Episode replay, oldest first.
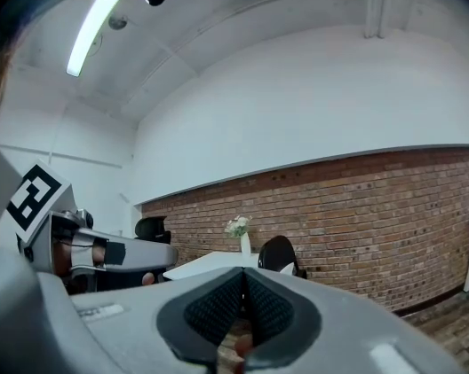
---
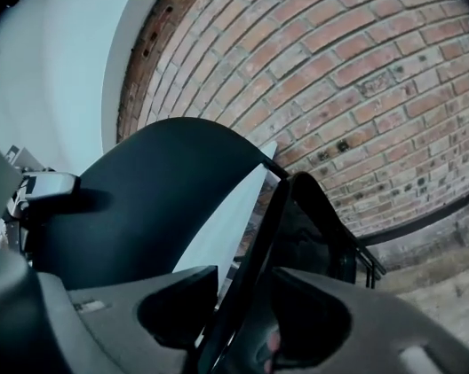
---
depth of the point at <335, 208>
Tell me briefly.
48.5 cm or so.

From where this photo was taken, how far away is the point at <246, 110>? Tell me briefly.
That's 40.8 cm.

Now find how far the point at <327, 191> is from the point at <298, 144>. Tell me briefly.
They're about 22.4 cm apart.

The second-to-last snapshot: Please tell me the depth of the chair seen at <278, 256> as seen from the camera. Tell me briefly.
Roughly 61.1 cm from the viewpoint.

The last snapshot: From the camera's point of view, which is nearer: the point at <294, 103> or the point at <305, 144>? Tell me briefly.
The point at <294, 103> is closer.

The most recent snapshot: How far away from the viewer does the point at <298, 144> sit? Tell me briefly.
Around 40.5 cm.

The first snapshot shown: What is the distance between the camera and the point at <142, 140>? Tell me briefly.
Somewhere near 212.0 cm.

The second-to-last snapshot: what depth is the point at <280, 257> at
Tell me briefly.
I'd estimate 61.7 cm.

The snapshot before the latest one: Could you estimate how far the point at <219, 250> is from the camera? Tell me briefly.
Estimated at 124.4 cm.

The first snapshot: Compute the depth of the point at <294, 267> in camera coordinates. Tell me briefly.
Estimated at 70.4 cm.

